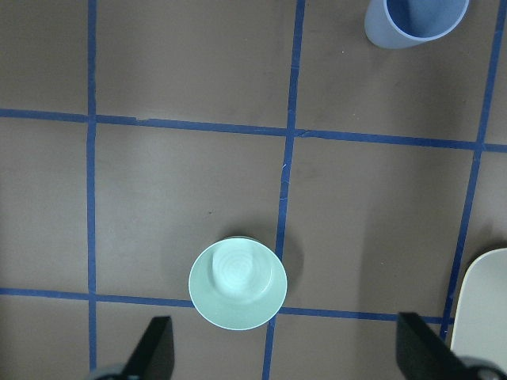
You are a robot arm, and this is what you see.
tcp to the mint-green bowl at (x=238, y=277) along the approach axis, how far
Use mm.
Answer: 316 millimeters
Tell me which way, left or right, the TCP should go for the mint-green bowl.
Answer: left
